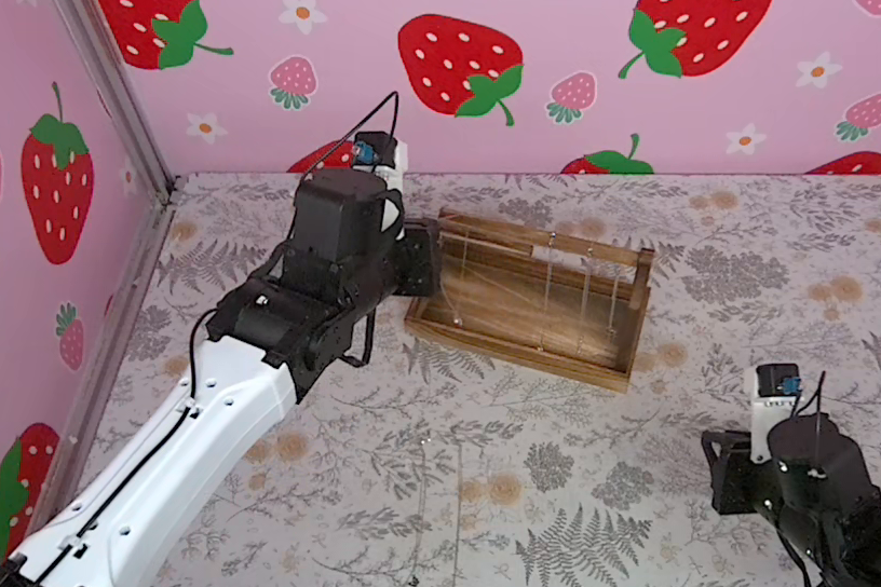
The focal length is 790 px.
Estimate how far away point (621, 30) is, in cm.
108.5
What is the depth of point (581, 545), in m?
0.88
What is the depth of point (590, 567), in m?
0.87
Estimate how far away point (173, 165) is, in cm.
125.3
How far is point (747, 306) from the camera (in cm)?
108.8
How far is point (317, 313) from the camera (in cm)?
55.1
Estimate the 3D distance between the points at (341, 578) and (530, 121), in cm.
69.2
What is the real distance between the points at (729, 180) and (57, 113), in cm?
95.7
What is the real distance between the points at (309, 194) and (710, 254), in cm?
74.3
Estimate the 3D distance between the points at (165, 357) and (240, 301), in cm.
56.0
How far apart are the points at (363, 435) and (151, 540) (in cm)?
52.5
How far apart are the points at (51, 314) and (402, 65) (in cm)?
56.4
